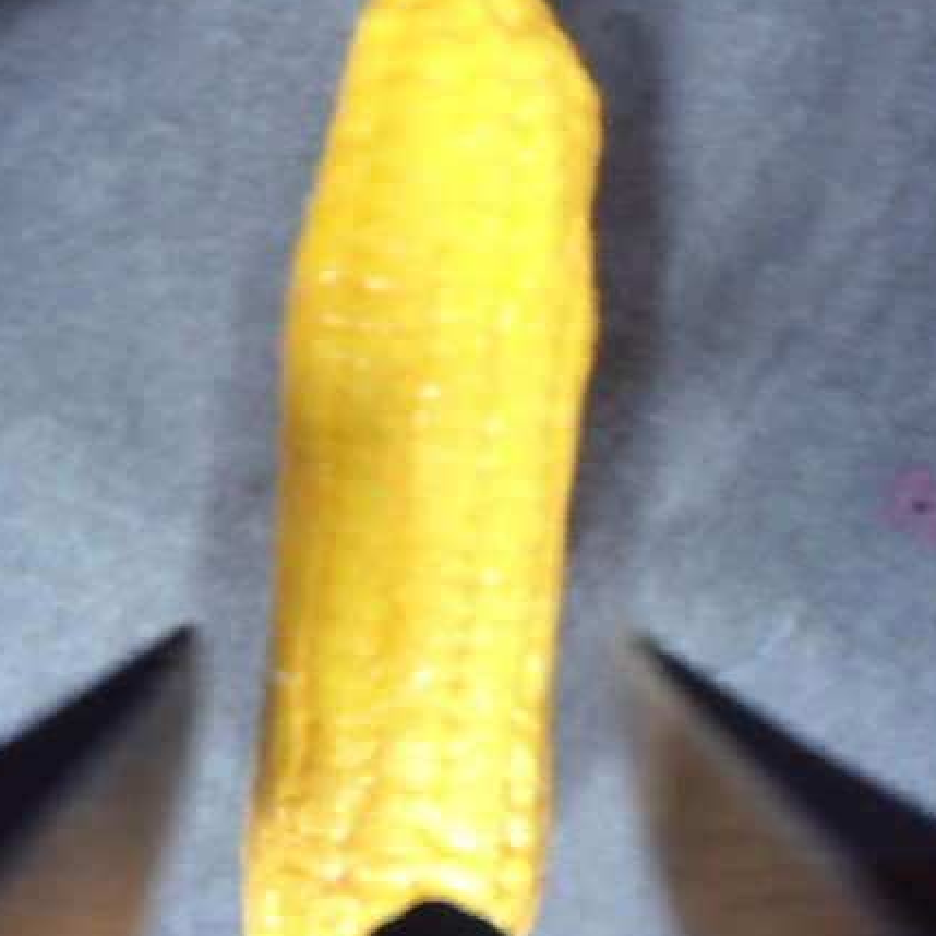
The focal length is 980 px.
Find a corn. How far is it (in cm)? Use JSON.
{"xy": [430, 507], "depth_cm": 11.8}
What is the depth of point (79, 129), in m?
0.149
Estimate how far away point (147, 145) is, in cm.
14.9
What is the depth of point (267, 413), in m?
0.155
